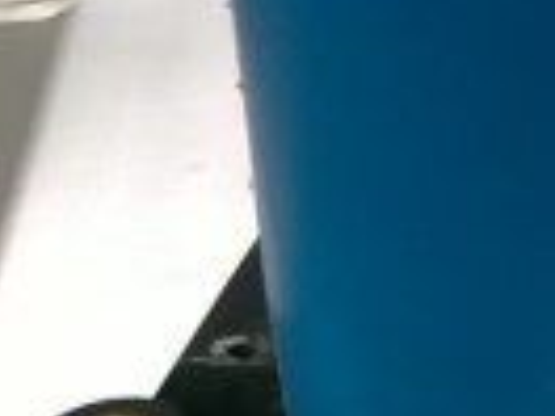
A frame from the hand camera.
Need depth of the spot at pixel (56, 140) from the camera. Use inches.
15
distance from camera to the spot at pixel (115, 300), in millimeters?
306
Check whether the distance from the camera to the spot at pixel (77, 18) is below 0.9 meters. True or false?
True
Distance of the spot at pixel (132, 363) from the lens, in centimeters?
28
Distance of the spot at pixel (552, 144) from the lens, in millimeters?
43
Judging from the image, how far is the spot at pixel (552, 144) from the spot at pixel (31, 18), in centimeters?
190
